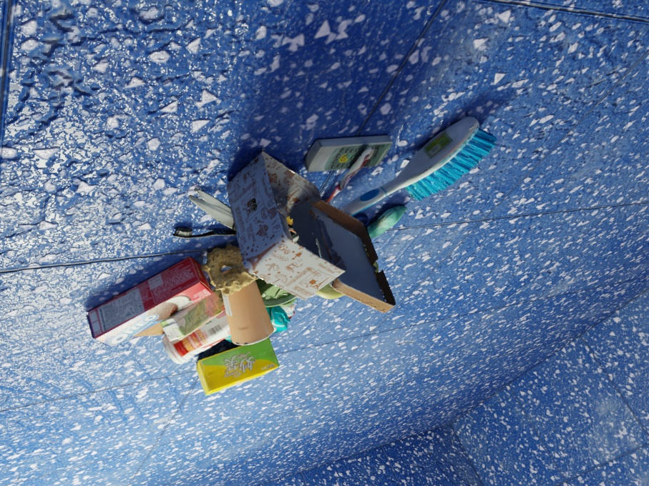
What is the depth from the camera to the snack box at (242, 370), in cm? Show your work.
Opposite edges: (199, 379), (274, 352)
Actual size across the line of sight ≈ 17.3 cm
Apparent size = √((274 − 199)² + (379 − 352)²) = 80 px
Focal length ≈ 660 px
Distance from the camera = focal length × actual size ÷ apparent size = 660 × 17.3 ÷ 80 = 142.7 cm
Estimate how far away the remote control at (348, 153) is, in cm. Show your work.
Opposite edges: (306, 155), (389, 148)
Actual size across the line of sight ≈ 12.6 cm
Apparent size = √((389 − 306)² + (155 − 148)²) = 83 px
Distance from the camera = focal length × actual size ÷ apparent size = 660 × 12.6 ÷ 83 = 100.2 cm
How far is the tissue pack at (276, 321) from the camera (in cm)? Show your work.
Opposite edges: (225, 339), (290, 317)
Actual size across the line of sight ≈ 13.8 cm
Apparent size = √((290 − 225)² + (339 − 317)²) = 69 px
Distance from the camera = focal length × actual size ÷ apparent size = 660 × 13.8 ÷ 69 = 132.0 cm
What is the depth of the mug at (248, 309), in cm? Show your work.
Opposite edges: (237, 290), (255, 342)
Actual size across the line of sight ≈ 9.6 cm
Apparent size = √((255 − 237)² + (342 − 290)²) = 55 px
Distance from the camera = focal length × actual size ÷ apparent size = 660 × 9.6 ÷ 55 = 115.2 cm
